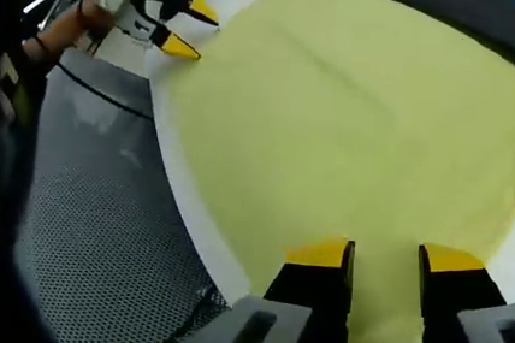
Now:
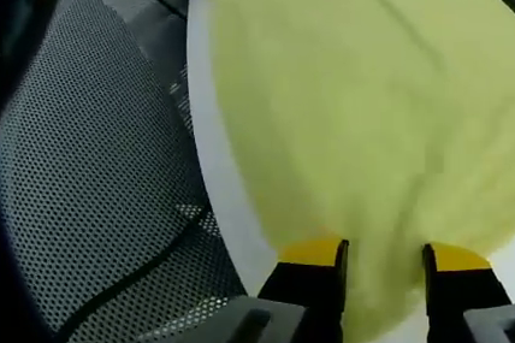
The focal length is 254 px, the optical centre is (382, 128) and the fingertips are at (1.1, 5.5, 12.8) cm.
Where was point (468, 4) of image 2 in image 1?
[395, 33]
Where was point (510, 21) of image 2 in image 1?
[441, 33]
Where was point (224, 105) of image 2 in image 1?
[204, 192]
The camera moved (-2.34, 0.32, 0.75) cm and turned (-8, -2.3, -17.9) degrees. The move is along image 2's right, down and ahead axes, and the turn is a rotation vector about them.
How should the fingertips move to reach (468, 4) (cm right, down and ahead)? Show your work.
In image 1: (395, 33)
Lens distortion: too large to triangulate
Estimated depth ≈ 18.6 cm
Right of the camera ≈ 7.2 cm
Down from the camera ≈ -10.4 cm
From the fingertips = (right, down, depth) - fingertips = (7.2, -10.4, 18.6) - (1.1, 5.5, 12.8) = (6.1, -15.9, 5.8) cm
Between the fingers? no
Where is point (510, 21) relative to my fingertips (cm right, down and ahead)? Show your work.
In image 1: (441, 33)
Lens distortion: too large to triangulate
Estimated depth ≈ 18.1 cm
Right of the camera ≈ 10.8 cm
Down from the camera ≈ -9.0 cm
From the fingertips = (right, down, depth) - fingertips = (10.8, -9.0, 18.1) - (1.1, 5.5, 12.8) = (9.7, -14.5, 5.3) cm
Between the fingers? no
